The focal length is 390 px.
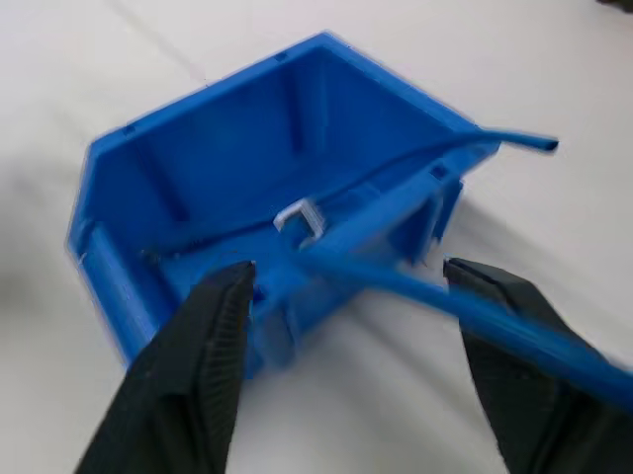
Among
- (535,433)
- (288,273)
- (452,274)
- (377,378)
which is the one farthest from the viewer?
(377,378)

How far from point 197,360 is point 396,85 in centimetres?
17.8

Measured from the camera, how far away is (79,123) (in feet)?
1.104

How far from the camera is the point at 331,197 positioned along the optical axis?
0.826 feet

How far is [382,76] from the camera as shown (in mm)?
202

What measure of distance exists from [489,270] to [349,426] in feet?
0.407

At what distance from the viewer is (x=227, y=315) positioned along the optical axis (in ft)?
0.242

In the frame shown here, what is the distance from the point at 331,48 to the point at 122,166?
0.130 metres

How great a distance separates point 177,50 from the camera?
1.276 feet

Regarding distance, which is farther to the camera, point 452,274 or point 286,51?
point 286,51

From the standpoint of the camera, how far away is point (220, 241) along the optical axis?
24.5cm

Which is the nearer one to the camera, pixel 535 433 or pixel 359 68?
pixel 535 433

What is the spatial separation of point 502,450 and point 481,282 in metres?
0.033

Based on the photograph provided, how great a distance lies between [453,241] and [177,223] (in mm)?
169

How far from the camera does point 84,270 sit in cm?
18.0

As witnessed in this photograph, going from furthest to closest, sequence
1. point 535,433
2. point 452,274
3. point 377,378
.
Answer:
point 377,378 → point 452,274 → point 535,433

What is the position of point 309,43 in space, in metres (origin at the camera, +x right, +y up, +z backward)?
(-0.002, 0.110, -0.221)

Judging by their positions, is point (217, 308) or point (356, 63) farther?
point (356, 63)

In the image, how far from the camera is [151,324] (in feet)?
0.517

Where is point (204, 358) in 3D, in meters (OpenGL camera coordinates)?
(-0.017, -0.019, -0.062)

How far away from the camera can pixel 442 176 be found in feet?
0.528

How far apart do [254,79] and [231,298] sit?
16.6 cm

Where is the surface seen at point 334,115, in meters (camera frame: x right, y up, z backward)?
(0.015, 0.078, -0.247)
